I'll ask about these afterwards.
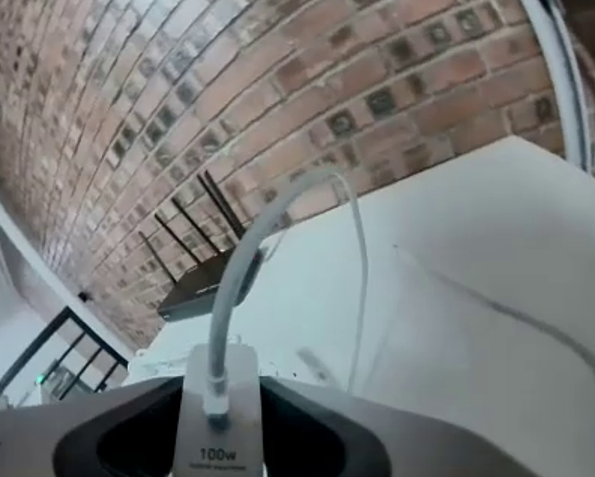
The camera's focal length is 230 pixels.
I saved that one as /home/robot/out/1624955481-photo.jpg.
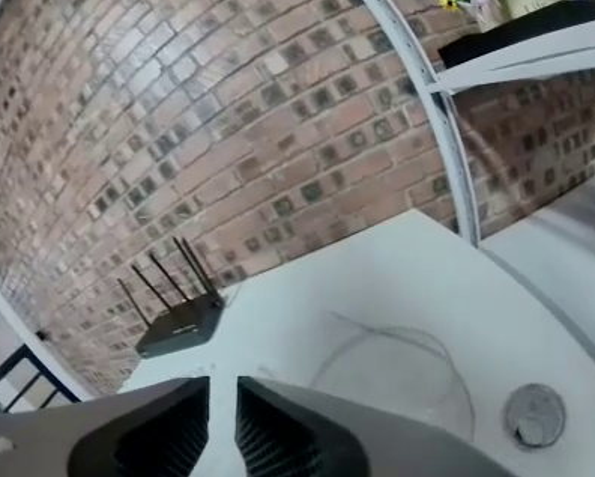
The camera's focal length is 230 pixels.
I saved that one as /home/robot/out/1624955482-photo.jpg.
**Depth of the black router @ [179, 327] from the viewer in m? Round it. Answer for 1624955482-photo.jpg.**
0.47

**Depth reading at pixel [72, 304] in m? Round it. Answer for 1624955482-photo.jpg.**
0.73

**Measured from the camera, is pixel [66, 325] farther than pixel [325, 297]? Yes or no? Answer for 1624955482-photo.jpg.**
yes

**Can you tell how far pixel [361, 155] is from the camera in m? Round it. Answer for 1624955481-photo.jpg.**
0.45

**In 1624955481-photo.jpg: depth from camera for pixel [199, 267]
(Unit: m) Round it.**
0.54

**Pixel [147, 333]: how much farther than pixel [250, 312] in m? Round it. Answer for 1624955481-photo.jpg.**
0.82

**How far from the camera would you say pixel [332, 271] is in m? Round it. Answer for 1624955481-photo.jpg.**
0.33

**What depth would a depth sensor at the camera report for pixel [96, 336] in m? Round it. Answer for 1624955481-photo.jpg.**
1.12

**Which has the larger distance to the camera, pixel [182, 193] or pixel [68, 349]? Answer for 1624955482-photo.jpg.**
pixel [68, 349]

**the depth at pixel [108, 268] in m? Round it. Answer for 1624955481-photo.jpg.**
0.86

